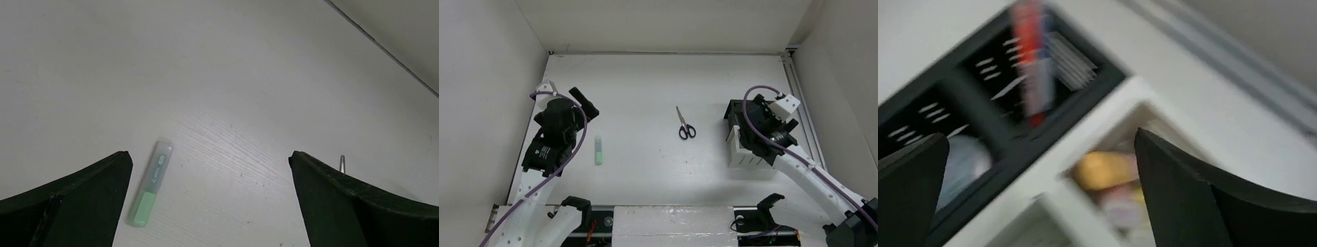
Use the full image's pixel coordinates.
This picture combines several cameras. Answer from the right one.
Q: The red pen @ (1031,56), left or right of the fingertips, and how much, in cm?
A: Left 1.0 centimeters
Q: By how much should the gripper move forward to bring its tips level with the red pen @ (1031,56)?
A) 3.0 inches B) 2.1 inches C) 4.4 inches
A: C
